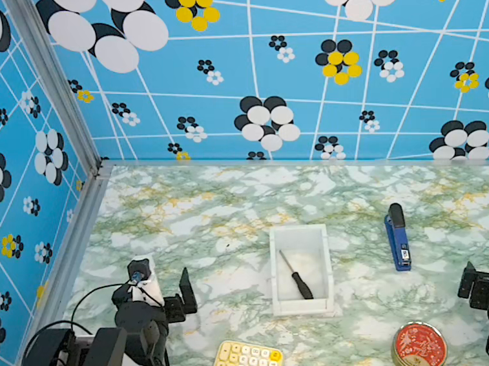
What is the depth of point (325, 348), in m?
0.91
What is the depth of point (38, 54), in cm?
98.9
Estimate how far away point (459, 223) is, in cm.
110.5
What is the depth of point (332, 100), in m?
1.12
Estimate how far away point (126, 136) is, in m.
1.21
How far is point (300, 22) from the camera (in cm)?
97.5
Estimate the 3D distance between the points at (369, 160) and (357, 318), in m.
0.47
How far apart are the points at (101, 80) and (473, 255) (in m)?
0.92
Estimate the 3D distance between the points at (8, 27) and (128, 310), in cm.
60.9
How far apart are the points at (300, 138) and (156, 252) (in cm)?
45.4
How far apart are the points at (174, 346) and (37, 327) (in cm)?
31.9
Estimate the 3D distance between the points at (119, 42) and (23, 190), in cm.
36.5
